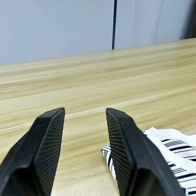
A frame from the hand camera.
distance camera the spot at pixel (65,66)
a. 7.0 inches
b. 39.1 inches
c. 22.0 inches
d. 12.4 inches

c.

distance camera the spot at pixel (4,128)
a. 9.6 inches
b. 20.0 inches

a.

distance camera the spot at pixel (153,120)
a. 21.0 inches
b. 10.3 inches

b.

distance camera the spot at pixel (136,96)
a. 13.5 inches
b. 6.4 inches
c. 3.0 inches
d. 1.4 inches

a.

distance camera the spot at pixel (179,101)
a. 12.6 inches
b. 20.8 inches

a.

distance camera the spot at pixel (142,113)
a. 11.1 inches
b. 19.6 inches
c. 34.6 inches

a.

